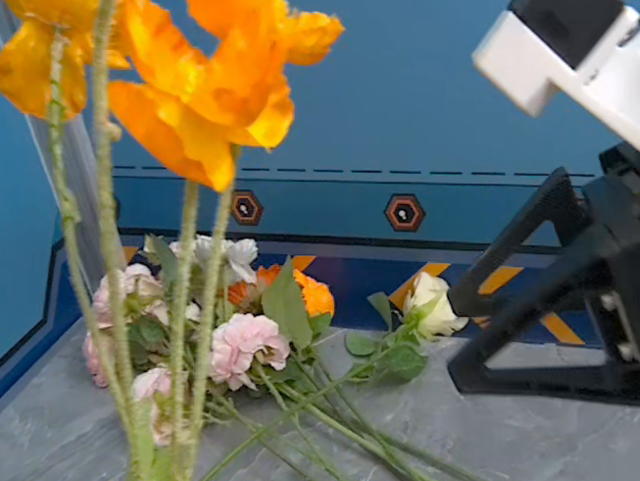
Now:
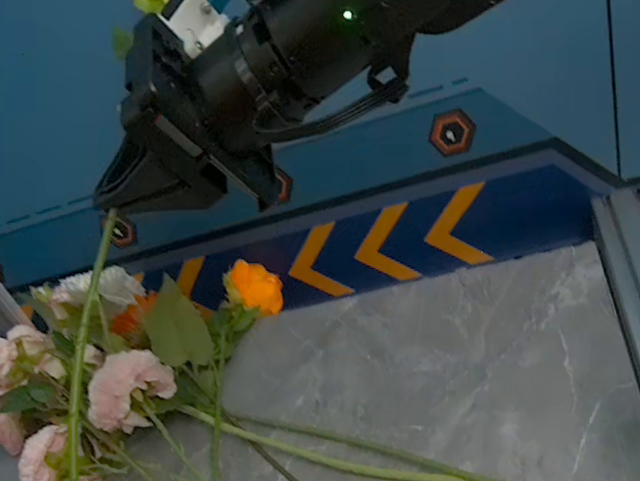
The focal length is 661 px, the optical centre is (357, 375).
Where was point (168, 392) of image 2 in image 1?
[279, 364]
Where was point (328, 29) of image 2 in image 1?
moved
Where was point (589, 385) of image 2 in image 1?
out of view
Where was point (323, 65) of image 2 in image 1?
moved
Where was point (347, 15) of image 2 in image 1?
moved
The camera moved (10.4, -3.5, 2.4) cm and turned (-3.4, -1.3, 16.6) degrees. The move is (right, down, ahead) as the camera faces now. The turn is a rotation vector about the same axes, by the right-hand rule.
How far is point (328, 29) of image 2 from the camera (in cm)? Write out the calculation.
Match in image 1: it moved, so can't triangulate
Depth ≈ 32.0 cm
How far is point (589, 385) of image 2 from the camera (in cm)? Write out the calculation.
Match in image 1: out of view, so can't triangulate
Depth ≈ 52.3 cm
